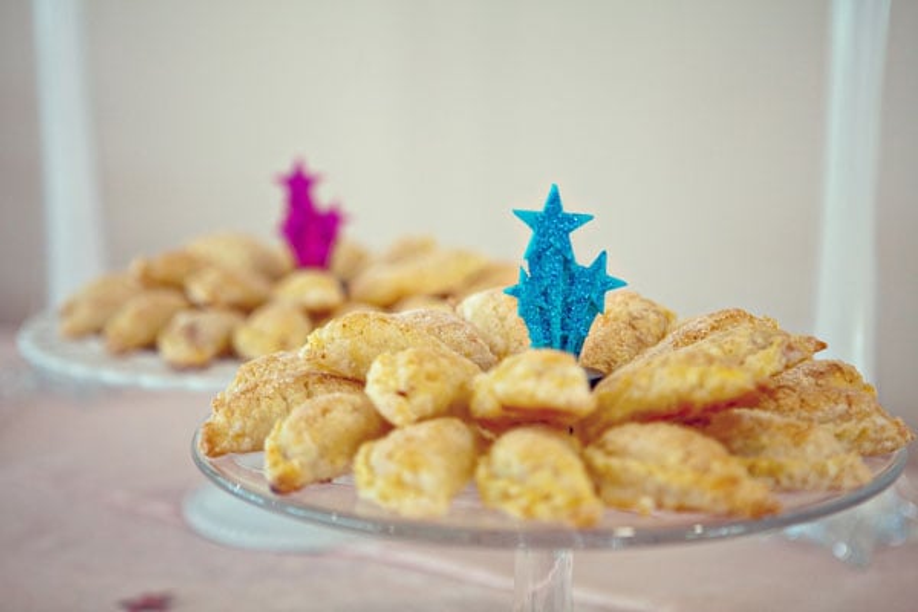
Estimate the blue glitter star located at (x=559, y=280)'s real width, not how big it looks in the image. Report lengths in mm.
That'd be about 51 mm.
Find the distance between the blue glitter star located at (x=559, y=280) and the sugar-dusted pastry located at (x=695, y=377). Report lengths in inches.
4.0 in or so.
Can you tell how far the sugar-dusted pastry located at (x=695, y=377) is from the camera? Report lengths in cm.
58.1 cm, roughly.
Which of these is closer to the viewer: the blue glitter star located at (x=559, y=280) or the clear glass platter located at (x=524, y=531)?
The closer one is the clear glass platter.
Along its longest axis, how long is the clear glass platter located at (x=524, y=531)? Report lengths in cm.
Maybe 25.3 cm.
